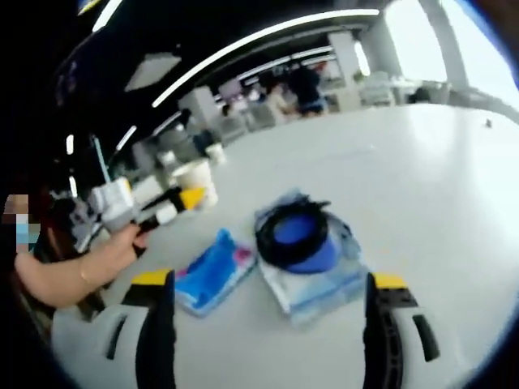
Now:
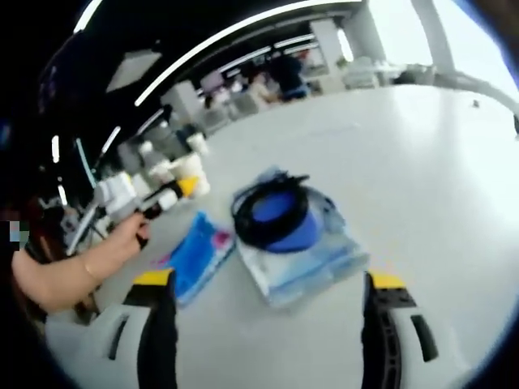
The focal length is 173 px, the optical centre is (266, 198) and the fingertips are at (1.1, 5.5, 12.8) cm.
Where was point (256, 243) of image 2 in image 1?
[277, 263]
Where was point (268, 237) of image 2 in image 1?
[288, 259]
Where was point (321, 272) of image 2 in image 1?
[336, 294]
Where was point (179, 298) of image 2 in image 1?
[197, 308]
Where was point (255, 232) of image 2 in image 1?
[275, 252]
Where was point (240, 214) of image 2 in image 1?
[262, 233]
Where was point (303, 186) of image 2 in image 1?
[324, 212]
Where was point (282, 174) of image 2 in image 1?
[303, 198]
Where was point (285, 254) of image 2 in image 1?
[304, 275]
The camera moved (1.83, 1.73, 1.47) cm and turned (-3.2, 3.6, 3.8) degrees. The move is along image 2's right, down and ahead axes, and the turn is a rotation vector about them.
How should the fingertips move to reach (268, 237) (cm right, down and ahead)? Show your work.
Match in image 1: (288, 259)
Lens distortion: too large to triangulate
Depth ~ 19.7 cm
Right of the camera ~ 0.2 cm
Down from the camera ~ 4.6 cm
From the fingertips = (right, down, depth) - fingertips = (0.2, 4.6, 19.7) - (1.1, 5.5, 12.8) = (-0.9, -0.9, 6.9) cm
Would closing now pinch that exact spot? no
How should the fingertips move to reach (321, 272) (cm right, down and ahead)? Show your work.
Match in image 1: (336, 294)
Lens distortion: too large to triangulate
Depth ~ 13.9 cm
Right of the camera ~ 4.9 cm
Down from the camera ~ 6.7 cm
From the fingertips = (right, down, depth) - fingertips = (4.9, 6.7, 13.9) - (1.1, 5.5, 12.8) = (3.8, 1.2, 1.1) cm
Would closing now pinch that exact spot? maybe
